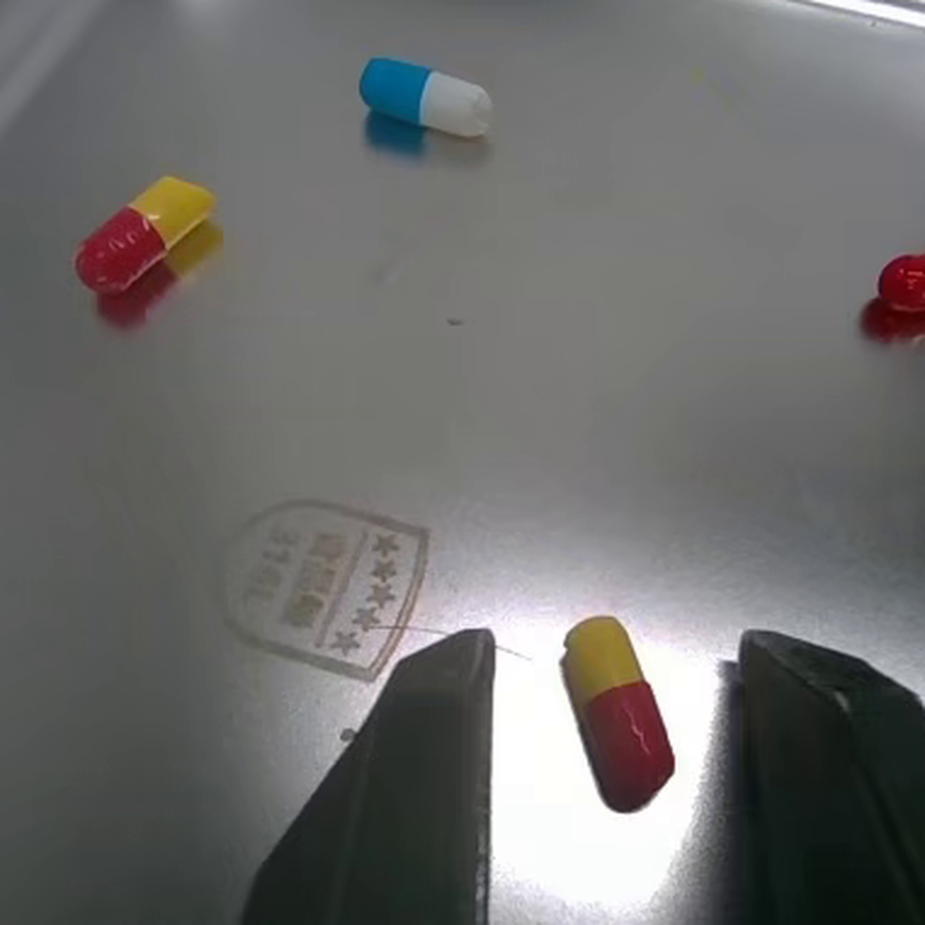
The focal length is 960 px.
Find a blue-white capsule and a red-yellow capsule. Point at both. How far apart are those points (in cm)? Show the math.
Blue-white capsule: pixel (418, 95), depth ≈ 13.7 cm
Red-yellow capsule: pixel (627, 751), depth ≈ 9.6 cm
Gap across the image ≈ 9.1 cm
Depth gap = 13.7 - 9.6 = 4.1 cm
Straight-line distance = √(gap across the image² + depth gap²) = √(9.1² + 4.1²) = 10.0 cm
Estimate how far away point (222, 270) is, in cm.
12.7
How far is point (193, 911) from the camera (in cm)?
9.0
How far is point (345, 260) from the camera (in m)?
0.129
